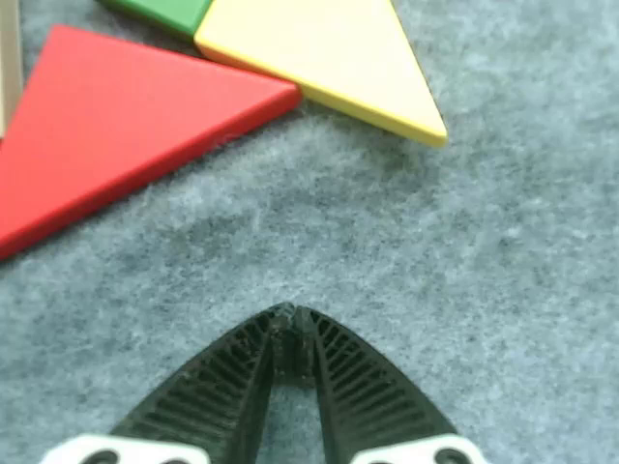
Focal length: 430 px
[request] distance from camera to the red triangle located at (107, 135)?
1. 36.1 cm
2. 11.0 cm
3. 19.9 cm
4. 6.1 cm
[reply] 2
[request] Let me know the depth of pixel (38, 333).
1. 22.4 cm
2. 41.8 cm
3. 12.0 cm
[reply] 3
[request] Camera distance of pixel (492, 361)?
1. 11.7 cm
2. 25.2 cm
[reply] 1
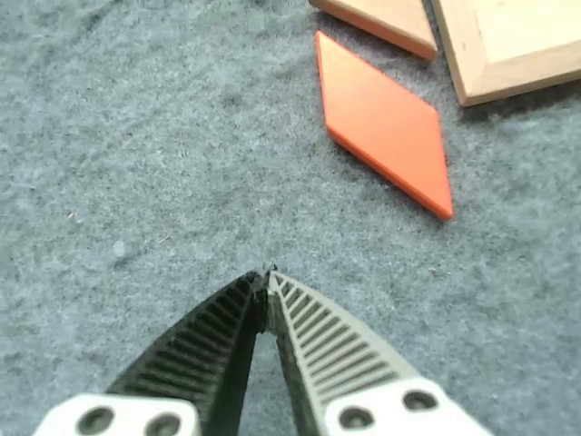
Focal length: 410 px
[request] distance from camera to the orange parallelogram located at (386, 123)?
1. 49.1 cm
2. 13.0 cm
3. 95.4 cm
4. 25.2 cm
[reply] 2
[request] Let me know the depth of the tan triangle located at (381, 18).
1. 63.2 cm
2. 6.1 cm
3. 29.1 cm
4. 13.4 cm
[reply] 4
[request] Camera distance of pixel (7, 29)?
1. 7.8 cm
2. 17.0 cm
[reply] 2
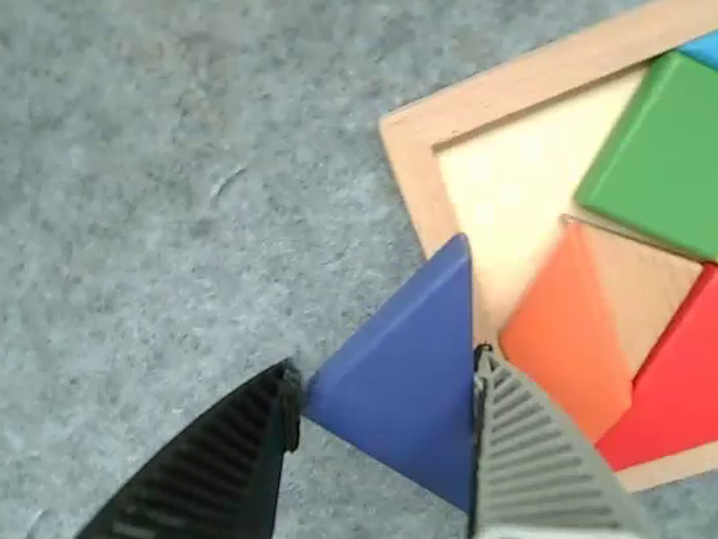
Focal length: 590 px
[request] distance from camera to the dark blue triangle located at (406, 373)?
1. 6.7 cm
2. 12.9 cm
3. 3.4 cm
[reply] 2
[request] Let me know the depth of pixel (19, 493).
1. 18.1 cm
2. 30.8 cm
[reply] 1
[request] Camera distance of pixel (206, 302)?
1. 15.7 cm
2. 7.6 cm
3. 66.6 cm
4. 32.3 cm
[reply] 1
